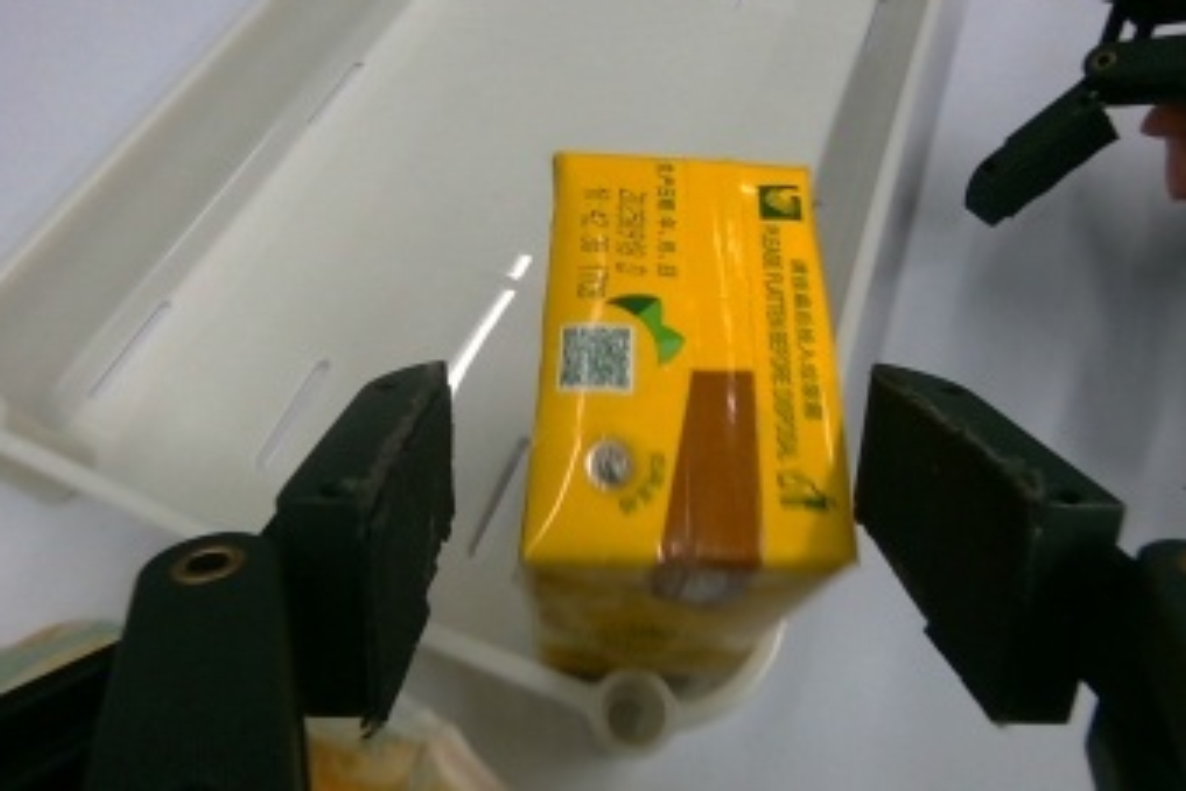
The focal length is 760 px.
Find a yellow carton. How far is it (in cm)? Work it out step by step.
Location: (687, 505)
Opposite edges: (540, 414), (837, 414)
Apparent size = 837 - 540 = 297 px
Physical size ≈ 3.8 cm
Depth = focal length × physical size / apparent size = 760 × 3.8 / 297 = 9.7 cm
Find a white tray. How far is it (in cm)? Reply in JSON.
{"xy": [295, 246], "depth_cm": 24.1}
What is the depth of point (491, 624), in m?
0.19
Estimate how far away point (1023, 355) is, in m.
0.23
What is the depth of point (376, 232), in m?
0.24
